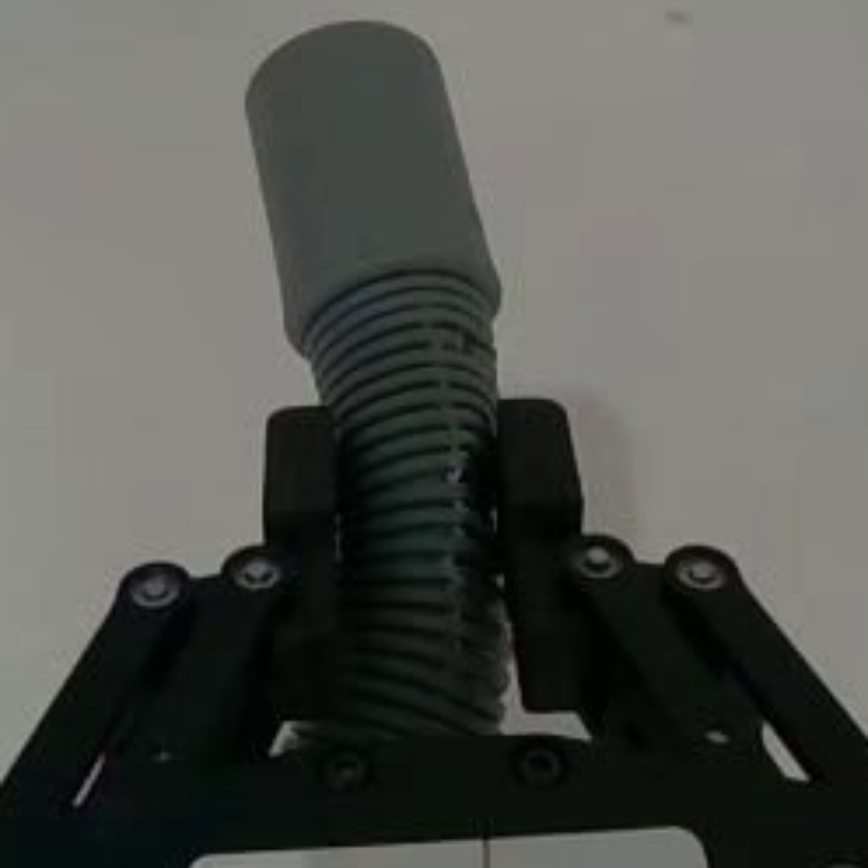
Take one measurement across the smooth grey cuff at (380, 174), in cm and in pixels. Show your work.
Physical size: about 2.7 cm
Endpoints: (263, 199), (462, 158)
Apparent size = sqrt((462 - 263)^2 + (199 - 158)^2) = 203 px
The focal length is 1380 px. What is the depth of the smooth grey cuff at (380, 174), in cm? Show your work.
Depth = focal length * physical size / apparent size = 1380 * 2.7 / 203 = 18.4 cm
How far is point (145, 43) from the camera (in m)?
0.30
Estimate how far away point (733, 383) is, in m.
0.25
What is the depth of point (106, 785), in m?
0.13
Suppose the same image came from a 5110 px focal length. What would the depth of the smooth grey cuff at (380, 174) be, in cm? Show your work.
Depth = focal length * physical size / apparent size = 5110 * 2.7 / 203 = 68.0 cm
